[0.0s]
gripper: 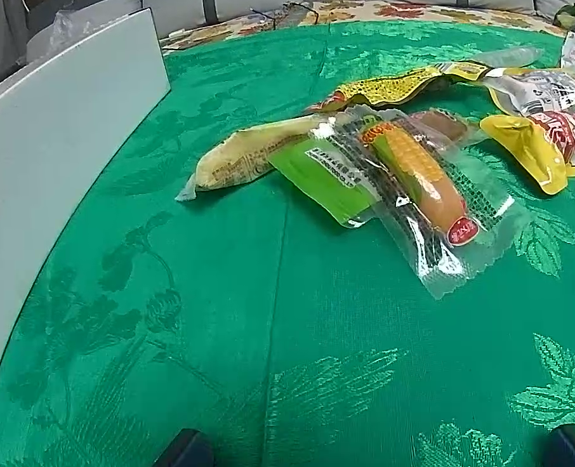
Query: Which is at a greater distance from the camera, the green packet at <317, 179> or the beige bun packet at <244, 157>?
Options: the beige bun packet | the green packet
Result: the beige bun packet
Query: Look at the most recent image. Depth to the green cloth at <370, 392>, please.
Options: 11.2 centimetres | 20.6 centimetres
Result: 11.2 centimetres
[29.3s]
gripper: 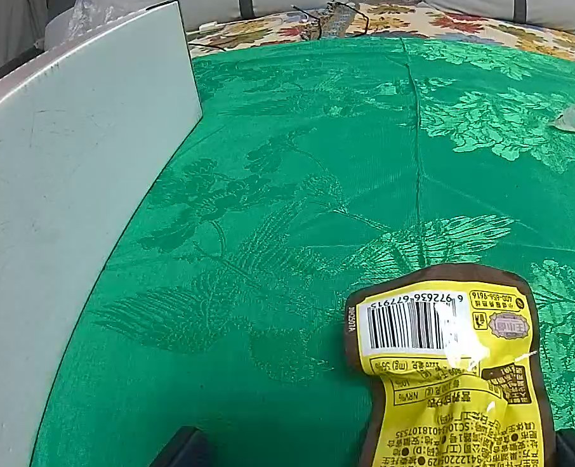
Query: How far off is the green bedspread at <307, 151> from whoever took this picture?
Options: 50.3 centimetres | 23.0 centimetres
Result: 23.0 centimetres
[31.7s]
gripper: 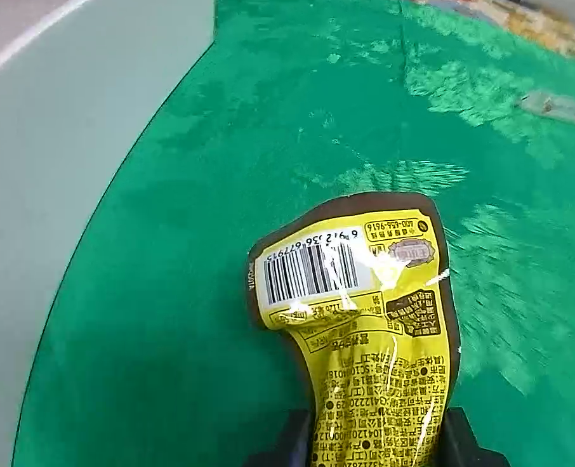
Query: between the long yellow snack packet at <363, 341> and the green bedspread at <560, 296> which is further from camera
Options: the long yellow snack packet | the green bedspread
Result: the green bedspread
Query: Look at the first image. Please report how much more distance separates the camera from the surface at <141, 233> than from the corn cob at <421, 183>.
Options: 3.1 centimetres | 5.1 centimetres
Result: 5.1 centimetres
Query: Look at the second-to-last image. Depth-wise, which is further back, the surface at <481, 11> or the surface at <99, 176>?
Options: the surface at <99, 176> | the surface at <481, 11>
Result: the surface at <481, 11>
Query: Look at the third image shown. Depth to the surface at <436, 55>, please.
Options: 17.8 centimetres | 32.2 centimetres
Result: 32.2 centimetres
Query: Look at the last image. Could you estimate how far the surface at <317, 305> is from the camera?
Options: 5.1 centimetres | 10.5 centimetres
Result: 10.5 centimetres
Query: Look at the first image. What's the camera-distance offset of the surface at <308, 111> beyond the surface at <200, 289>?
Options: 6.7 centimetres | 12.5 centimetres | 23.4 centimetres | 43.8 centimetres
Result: 6.7 centimetres
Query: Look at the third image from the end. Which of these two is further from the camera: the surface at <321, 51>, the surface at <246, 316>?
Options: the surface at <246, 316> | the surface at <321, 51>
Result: the surface at <321, 51>
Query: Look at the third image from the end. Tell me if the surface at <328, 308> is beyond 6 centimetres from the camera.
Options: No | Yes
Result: Yes
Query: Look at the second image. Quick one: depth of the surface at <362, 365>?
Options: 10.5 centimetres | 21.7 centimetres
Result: 10.5 centimetres
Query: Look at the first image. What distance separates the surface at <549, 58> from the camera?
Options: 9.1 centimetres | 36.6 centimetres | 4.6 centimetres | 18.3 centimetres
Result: 36.6 centimetres
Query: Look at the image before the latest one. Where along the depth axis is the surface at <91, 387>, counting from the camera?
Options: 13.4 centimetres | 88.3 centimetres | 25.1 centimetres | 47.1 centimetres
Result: 13.4 centimetres
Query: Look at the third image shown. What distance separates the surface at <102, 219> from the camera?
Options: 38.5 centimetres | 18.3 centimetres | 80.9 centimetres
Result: 18.3 centimetres
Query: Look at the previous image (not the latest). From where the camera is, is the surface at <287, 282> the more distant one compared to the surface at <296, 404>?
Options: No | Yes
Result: Yes
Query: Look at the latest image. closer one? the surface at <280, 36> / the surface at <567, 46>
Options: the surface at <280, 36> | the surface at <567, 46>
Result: the surface at <280, 36>
